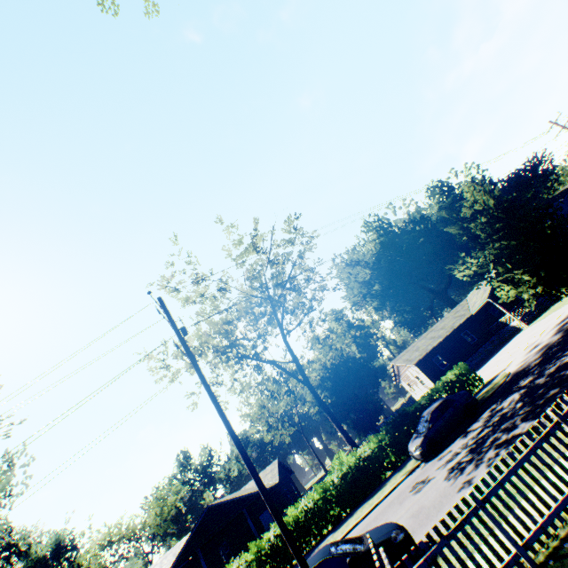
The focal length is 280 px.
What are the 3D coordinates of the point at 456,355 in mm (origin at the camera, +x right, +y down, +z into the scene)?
(20856, 8632, 34312)

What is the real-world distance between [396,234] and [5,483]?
6498 cm

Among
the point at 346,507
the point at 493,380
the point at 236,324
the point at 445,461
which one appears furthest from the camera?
the point at 236,324

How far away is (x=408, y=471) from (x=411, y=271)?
165 ft

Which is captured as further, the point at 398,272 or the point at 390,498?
the point at 398,272

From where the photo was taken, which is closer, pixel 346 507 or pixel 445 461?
pixel 445 461

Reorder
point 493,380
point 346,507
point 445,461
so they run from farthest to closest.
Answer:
1. point 493,380
2. point 346,507
3. point 445,461

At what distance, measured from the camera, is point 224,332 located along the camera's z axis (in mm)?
24234

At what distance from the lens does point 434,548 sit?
5293 mm

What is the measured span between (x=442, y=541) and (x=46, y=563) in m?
95.9

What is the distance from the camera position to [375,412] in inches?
2296

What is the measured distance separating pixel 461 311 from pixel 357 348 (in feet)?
138

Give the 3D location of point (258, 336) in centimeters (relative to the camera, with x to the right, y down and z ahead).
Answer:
(-251, 524, 2817)

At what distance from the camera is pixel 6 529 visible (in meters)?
62.4

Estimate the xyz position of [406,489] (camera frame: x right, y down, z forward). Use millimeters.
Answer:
(6012, 10122, 13992)

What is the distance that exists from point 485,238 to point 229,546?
3650 centimetres

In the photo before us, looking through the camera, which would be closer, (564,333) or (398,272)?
(564,333)

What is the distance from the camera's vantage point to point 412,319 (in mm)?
72250

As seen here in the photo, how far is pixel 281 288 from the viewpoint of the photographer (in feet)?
86.7

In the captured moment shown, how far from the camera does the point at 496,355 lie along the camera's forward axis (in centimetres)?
2889

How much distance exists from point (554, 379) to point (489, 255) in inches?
248

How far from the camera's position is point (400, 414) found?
66.8 feet

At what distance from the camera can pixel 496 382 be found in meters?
18.2
